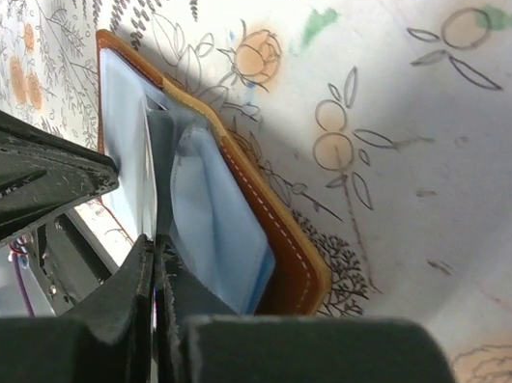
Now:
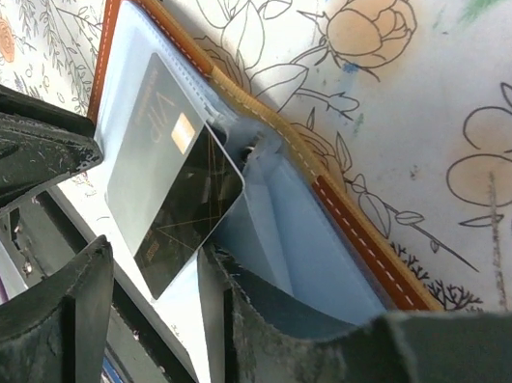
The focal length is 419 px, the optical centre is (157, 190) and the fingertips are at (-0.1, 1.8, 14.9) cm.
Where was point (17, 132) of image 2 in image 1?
[45, 159]
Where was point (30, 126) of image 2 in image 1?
[56, 154]
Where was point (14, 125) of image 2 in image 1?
[42, 153]
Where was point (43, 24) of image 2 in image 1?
[61, 76]
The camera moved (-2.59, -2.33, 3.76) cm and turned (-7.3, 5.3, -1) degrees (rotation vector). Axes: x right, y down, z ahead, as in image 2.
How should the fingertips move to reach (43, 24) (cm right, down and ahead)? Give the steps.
Same point in image 1: (61, 76)
Lens distortion: small
Corrected for the turn = (61, 76) rotated by (7.3, -5.3, 1) degrees = (16, 10)
Shift in x = 16 − 43 = -27 px
Pixels from centre = 16 − 157 = -141 px
Depth = (focal length × move right − pixels from centre × move ahead) / shift = (419 × (-2.59) − (-141) × 3.76) / (-27) = (-1085.21 − (-530.16)) / (-27) = -555.05 / (-27) = 20.6 cm
Right of the camera = (x − centre x) × depth / focal length = (43 − 157) × 20.6 / 419 = -5.6 cm
Down from the camera = (y − centre y) × depth / focal length = (24 − 190) × 20.6 / 419 = -8.2 cm
From the fingertips = (right, down, depth) − fingertips = (-5.6, -8.2, 20.6) − (-0.1, 1.8, 14.9) = (-5.5, -10.0, 5.7) cm
Between the fingers? no
